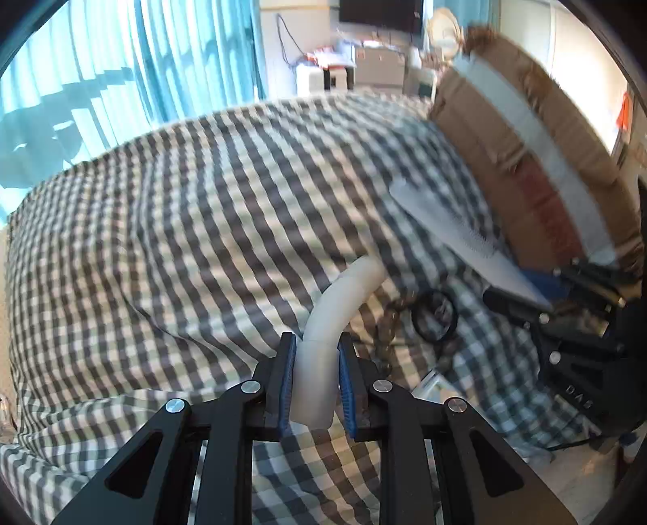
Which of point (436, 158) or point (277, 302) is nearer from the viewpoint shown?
point (277, 302)

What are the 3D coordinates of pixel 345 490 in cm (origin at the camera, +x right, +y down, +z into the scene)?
(2.1, 13.9, 11.7)

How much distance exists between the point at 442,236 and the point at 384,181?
6.7 centimetres

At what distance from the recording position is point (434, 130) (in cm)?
22.9

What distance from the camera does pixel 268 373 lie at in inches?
3.50

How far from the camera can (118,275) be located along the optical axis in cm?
18.2

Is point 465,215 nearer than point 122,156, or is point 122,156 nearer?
point 465,215

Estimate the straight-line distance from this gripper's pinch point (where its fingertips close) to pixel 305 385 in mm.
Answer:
32

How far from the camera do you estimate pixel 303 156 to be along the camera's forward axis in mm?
210

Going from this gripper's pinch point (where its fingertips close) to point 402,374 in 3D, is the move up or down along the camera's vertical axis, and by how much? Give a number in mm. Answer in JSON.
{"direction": "down", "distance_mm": 34}

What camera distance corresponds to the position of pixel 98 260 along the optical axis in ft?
0.579

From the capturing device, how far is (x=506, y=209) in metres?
0.180

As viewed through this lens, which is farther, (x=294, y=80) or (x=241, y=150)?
(x=294, y=80)

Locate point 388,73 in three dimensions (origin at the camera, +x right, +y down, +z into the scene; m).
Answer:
(0.508, -1.374, 1.202)

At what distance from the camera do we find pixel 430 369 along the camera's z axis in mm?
160

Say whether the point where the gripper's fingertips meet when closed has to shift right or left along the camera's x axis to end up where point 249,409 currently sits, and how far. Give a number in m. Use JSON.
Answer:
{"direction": "left", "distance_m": 0.020}

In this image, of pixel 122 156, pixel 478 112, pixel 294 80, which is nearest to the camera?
pixel 478 112

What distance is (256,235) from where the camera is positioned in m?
0.184

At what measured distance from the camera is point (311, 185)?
19.2cm

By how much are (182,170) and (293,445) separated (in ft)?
0.904

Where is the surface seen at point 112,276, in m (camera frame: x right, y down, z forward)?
(-0.188, 0.000, 0.178)

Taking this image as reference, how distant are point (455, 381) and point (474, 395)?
21 millimetres

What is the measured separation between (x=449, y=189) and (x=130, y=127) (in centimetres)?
183.0

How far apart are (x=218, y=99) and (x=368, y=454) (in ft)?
7.016

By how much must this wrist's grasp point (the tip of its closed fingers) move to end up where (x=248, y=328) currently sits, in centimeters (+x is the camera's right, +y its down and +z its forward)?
(-4.5, 0.2, 4.1)

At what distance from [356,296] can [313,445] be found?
10.0 centimetres

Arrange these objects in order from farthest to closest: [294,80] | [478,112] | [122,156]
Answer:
[294,80] → [122,156] → [478,112]
